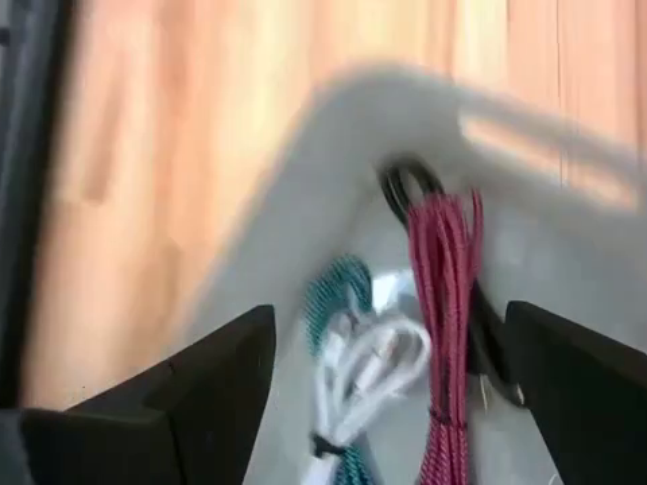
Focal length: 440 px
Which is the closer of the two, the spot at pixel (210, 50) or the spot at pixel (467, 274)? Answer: Of the spot at pixel (210, 50) and the spot at pixel (467, 274), the camera is closer to the spot at pixel (467, 274).
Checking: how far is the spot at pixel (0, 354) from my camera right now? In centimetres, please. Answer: The distance from the camera to the spot at pixel (0, 354) comes out to 25.6 centimeters.
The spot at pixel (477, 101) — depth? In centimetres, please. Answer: The photo places the spot at pixel (477, 101) at a depth of 19.0 centimeters.
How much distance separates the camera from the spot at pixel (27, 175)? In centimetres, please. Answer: In this image, the depth of the spot at pixel (27, 175) is roughly 27.3 centimeters.
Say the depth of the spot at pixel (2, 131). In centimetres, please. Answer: The estimated depth of the spot at pixel (2, 131) from the camera is 27.5 centimeters.
